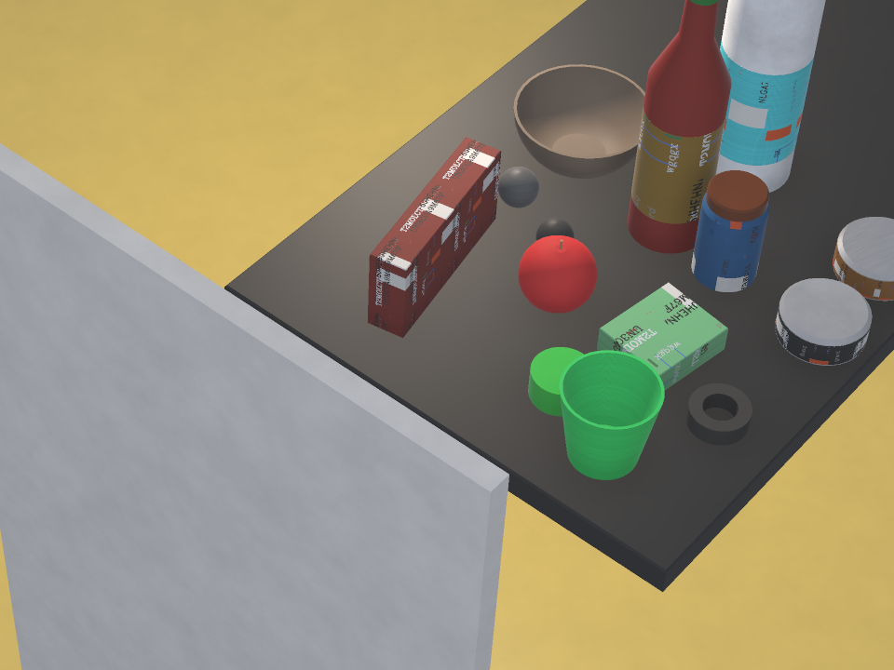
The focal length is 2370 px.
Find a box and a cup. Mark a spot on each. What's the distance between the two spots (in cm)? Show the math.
Box: at (666, 334), depth ≈ 213.9 cm
Cup: at (608, 402), depth ≈ 208.0 cm
Difference in the image plane ≈ 8.2 cm
Depth difference = 213.9 - 208.0 = 5.9 cm
Distance = √(difference in the image plane² + depth difference²) = √(8.2² + 5.9²) = 10.1 cm
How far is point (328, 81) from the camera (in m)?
3.483
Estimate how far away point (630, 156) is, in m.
2.275
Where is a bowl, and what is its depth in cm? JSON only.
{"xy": [579, 119], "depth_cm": 236.0}
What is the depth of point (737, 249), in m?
2.170
